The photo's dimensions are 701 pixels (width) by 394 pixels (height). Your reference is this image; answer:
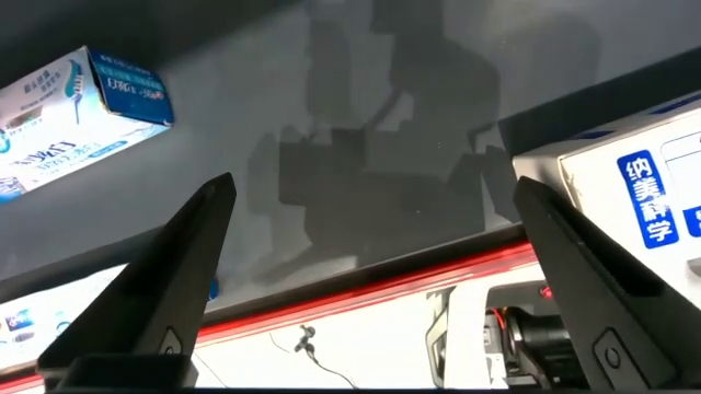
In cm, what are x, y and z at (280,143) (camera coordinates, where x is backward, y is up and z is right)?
(-18.2, 3.0, -3.7)

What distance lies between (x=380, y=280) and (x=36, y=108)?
179mm

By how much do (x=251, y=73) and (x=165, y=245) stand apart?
0.12 meters

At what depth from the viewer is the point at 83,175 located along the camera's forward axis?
208 mm

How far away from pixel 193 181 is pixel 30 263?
12.9cm

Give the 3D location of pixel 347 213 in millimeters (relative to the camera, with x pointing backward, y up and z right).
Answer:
(-178, -5, -3)

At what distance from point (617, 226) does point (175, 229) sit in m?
0.13

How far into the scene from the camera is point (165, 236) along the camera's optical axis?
9.8 cm

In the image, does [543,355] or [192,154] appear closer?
[192,154]

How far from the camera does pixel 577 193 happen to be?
0.11 metres

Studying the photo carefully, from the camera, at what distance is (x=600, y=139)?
112mm

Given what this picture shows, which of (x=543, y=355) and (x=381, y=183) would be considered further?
(x=543, y=355)

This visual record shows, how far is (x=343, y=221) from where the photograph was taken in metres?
0.18

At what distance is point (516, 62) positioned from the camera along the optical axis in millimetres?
158

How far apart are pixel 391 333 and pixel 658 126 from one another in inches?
42.69

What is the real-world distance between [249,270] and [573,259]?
149 millimetres

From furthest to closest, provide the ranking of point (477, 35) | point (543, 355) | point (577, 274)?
point (543, 355) > point (477, 35) > point (577, 274)

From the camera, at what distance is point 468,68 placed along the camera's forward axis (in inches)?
6.41

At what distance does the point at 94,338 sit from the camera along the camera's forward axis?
0.227 feet

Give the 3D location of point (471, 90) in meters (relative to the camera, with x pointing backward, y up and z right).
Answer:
(-0.163, 0.052, 0.054)

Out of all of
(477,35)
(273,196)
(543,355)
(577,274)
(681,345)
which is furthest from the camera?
(543,355)

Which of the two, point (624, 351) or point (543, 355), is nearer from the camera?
point (624, 351)

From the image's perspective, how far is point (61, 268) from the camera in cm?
21.9
